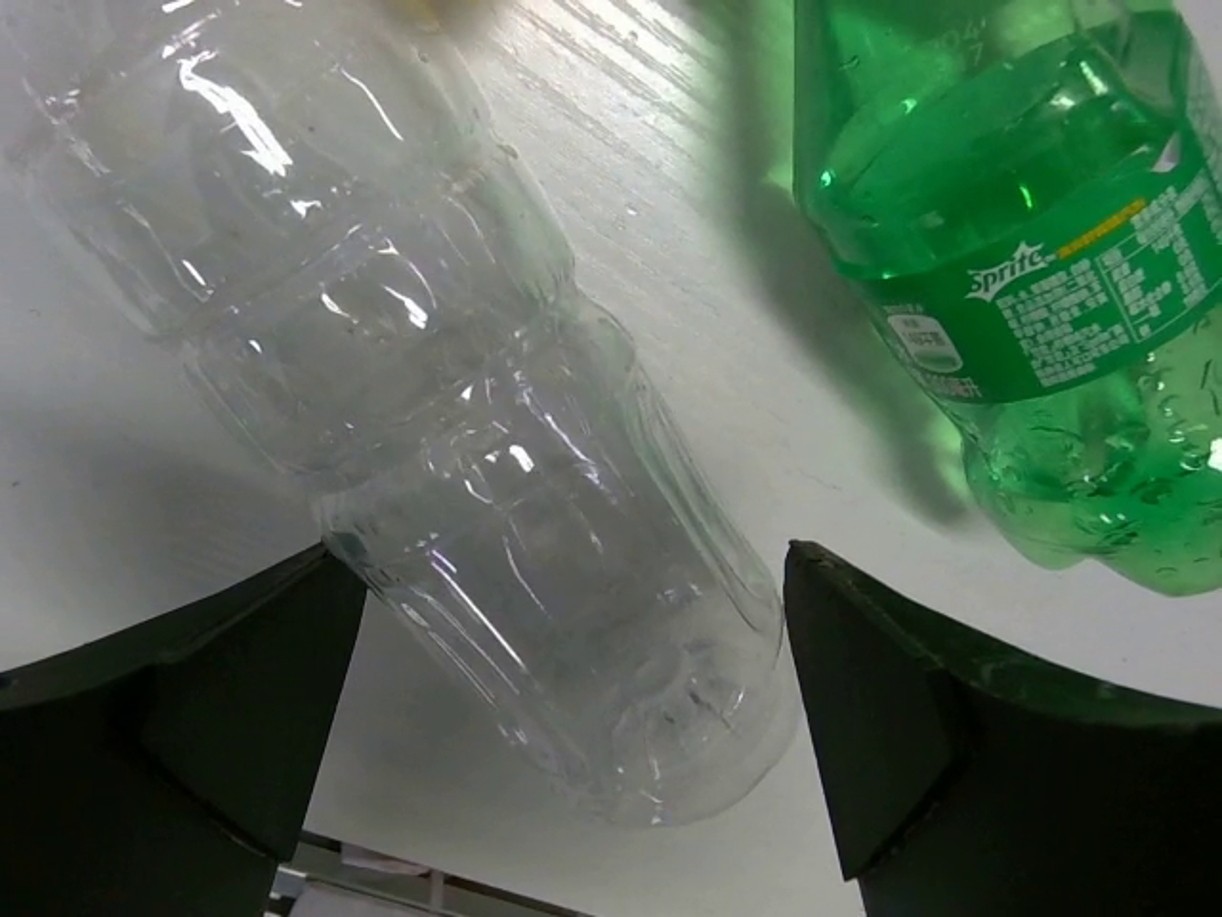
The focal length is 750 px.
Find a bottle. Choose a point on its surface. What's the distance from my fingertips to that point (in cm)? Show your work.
Where the fingertips would meet: at (569, 550), depth ≈ 14.9 cm
Bottle: at (281, 180), depth ≈ 13.8 cm
Forward = object depth − fingertip depth = 13.8 − 14.9 = -1.1 cm
Right of the fingertips ≈ -5.3 cm
Down from the fingertips ≈ -6.9 cm
Distance = √(forward² + right² + down²) = √((-1.1)² + (-5.3)² + (-6.9)²) = 8.8 cm
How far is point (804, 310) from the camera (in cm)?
16.7
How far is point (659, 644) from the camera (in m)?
0.183
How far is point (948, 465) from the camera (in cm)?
18.8
